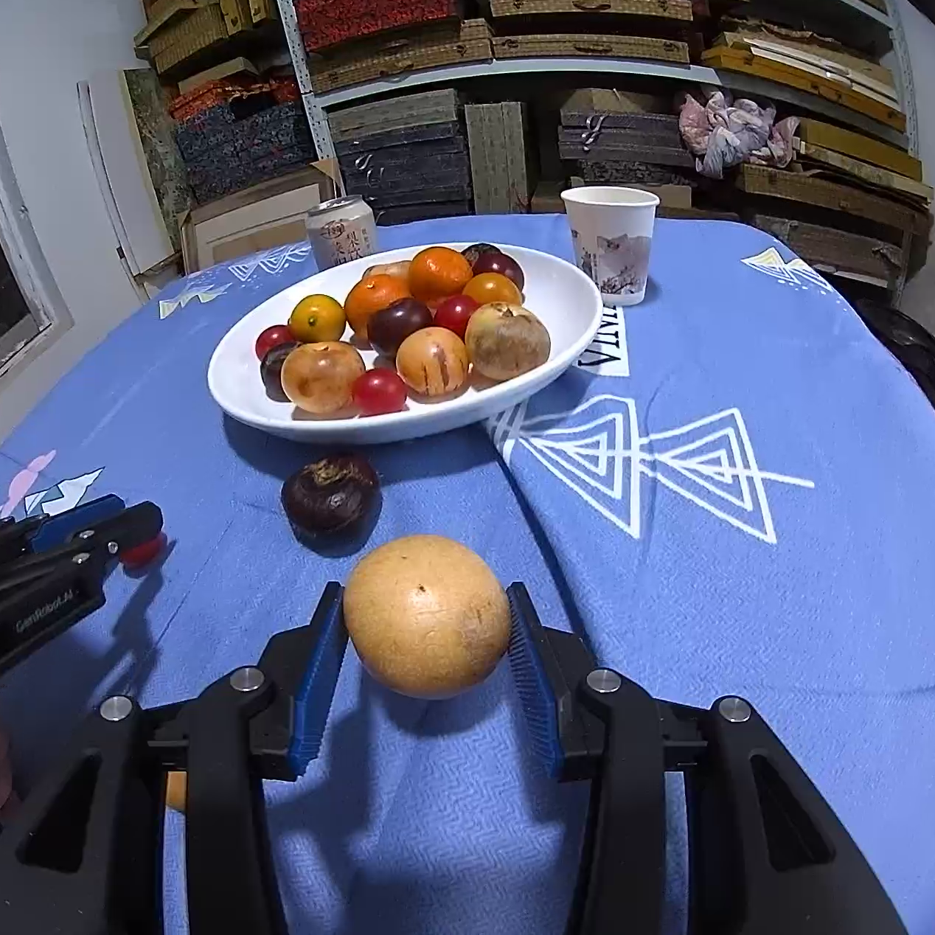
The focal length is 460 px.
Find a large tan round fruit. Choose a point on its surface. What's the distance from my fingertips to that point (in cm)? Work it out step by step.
Where the fingertips would meet: pixel (432, 604), depth ≈ 12.9 cm
Large tan round fruit: pixel (426, 613), depth ≈ 10.2 cm
Ahead = object depth - fingertip depth = 10.2 - 12.9 = -2.7 cm
Right of the fingertips ≈ -0.2 cm
Down from the fingertips ≈ -0.5 cm
Total distance = √(ahead² + right² + down²) = √((-2.7)² + (-0.2)² + (-0.5)²) = 2.8 cm
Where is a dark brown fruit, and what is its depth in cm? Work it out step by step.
Location: (397, 321)
Edges: (372, 344), (422, 302)
Size in pixels = √((422 - 372)² + (344 - 302)²) = 65 px
Actual size ≈ 3.8 cm
Distance = focal length · actual size / size in pixels = 460 · 3.8 / 65 = 26.9 cm
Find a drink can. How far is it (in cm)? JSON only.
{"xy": [341, 227], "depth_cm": 35.4}
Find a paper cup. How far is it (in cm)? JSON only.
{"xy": [610, 220], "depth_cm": 25.2}
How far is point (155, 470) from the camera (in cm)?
25.8
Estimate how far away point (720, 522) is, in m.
0.157
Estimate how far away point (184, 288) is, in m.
0.565
